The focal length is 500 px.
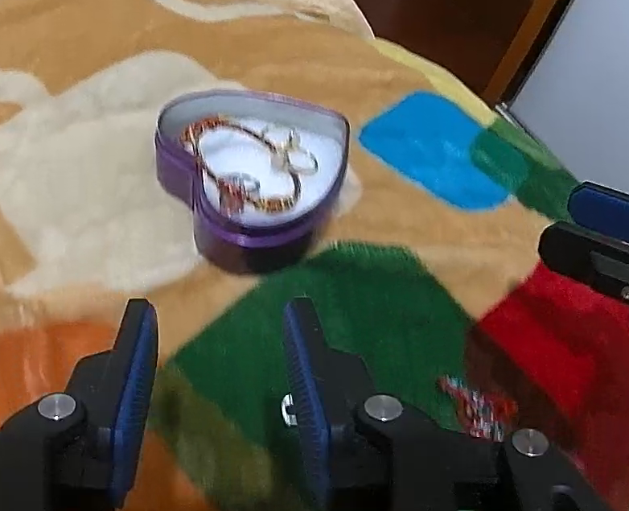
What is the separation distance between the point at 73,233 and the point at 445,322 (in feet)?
0.602

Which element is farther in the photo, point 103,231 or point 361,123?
point 361,123

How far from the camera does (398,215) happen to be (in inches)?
10.56

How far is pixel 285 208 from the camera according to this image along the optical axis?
0.217 m

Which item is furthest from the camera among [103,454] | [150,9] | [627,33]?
[627,33]

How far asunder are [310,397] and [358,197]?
7.67 inches

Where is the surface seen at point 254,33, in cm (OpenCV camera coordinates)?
(-4.0, -16.2, 33.6)

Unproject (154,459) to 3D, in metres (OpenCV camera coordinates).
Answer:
(-0.052, 0.073, 0.156)

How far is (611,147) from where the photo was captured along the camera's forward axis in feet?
3.459

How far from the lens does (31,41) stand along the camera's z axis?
0.828 ft

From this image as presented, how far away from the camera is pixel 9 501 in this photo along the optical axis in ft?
0.177

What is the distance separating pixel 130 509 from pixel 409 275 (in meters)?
0.162

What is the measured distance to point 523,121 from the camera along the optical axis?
127.1 cm

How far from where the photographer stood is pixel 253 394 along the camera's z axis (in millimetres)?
195

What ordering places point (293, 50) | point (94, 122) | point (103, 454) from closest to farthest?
point (103, 454)
point (94, 122)
point (293, 50)

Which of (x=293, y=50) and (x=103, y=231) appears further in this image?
(x=293, y=50)

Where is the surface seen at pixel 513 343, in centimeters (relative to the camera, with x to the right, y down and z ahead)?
(10.3, 4.7, 23.8)

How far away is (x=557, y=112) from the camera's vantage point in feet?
3.823

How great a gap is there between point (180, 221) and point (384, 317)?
0.109 metres

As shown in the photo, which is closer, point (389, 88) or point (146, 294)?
point (146, 294)

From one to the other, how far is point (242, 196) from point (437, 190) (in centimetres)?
12.9

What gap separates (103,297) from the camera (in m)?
0.198

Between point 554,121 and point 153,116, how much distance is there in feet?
3.947
